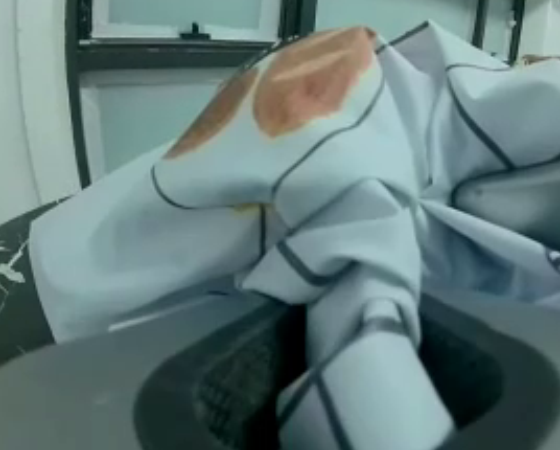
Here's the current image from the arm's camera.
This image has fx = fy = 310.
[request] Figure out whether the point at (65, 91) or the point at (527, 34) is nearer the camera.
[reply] the point at (65, 91)
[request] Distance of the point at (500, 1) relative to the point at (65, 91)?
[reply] 308.5 cm
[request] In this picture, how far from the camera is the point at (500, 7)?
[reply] 183.7 cm
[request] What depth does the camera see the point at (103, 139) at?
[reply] 110.7 cm
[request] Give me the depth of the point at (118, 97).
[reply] 104.3 cm
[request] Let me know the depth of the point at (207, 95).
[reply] 119.2 cm
